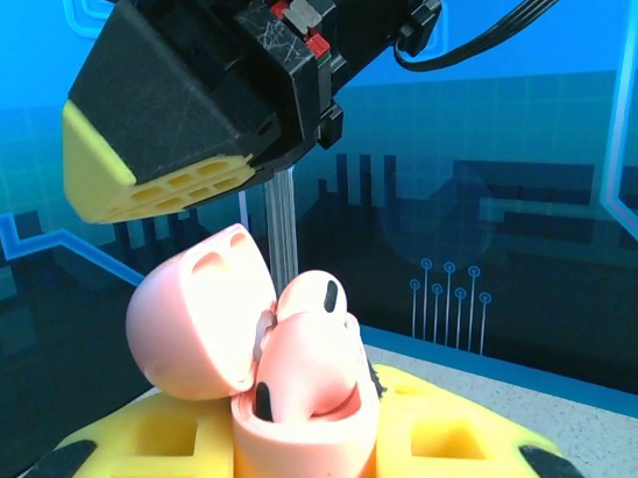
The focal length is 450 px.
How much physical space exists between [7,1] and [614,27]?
65.7cm

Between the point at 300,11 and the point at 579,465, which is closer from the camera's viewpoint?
the point at 300,11

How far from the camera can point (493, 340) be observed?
702mm

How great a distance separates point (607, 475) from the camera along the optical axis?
0.48m

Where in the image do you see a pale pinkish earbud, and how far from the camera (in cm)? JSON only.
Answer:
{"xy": [317, 328], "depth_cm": 6.5}

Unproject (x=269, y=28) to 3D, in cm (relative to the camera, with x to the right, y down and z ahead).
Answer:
(-1.3, -5.4, 11.4)

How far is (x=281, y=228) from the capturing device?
0.83m

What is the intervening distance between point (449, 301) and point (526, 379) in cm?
15.0

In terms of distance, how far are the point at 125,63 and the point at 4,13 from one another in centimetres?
44.0

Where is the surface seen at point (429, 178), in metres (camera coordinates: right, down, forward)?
(0.164, -0.091, 0.685)

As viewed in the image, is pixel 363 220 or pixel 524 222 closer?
pixel 524 222

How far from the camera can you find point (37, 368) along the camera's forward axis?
1.670ft

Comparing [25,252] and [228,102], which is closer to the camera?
[228,102]

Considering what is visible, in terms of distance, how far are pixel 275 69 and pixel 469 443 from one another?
96 mm

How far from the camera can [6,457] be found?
0.49m

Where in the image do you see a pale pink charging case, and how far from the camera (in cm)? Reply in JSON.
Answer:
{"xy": [302, 444], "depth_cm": 5.5}

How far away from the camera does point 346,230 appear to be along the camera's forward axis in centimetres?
78.9

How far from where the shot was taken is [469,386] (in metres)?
0.63

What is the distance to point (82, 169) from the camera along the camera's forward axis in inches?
5.47
